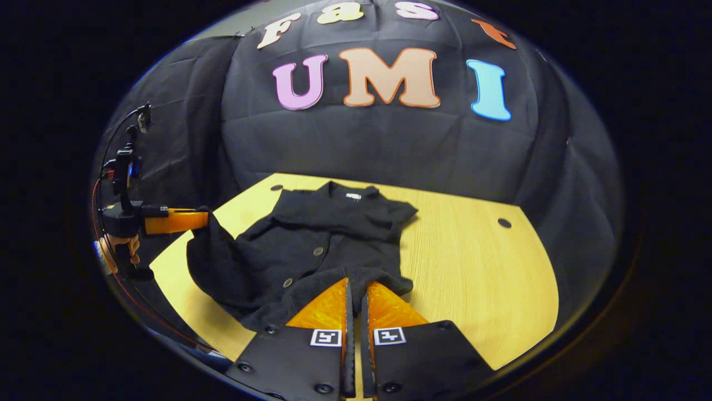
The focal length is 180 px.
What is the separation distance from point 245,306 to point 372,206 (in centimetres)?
35.5

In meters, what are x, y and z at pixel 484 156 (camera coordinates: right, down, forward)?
(0.484, -0.251, 0.502)

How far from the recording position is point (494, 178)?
1.729 feet

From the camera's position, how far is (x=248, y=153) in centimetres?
84.1

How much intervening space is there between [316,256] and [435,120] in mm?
605

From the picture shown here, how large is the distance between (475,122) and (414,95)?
9.46 inches

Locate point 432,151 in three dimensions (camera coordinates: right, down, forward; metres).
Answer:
(0.290, -0.270, 0.571)

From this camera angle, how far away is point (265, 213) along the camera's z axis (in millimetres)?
494

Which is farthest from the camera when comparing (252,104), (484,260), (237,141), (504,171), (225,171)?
(225,171)

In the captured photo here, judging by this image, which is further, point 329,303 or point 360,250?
point 360,250

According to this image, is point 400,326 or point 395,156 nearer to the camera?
point 400,326

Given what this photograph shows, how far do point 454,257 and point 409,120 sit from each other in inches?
20.48

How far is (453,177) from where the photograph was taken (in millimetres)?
596

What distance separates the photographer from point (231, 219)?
0.462 metres

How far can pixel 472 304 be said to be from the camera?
0.709 ft

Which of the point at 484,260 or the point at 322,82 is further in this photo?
the point at 322,82

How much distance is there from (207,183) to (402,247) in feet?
3.828

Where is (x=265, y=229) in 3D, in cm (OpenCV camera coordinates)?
(-19.5, 3.0, 38.4)

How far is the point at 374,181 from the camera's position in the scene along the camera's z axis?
723mm

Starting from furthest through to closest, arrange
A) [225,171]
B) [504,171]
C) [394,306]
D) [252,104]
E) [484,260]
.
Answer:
[225,171], [252,104], [504,171], [484,260], [394,306]

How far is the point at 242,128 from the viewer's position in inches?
29.54

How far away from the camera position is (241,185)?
1.005 metres

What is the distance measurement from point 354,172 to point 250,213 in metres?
0.439
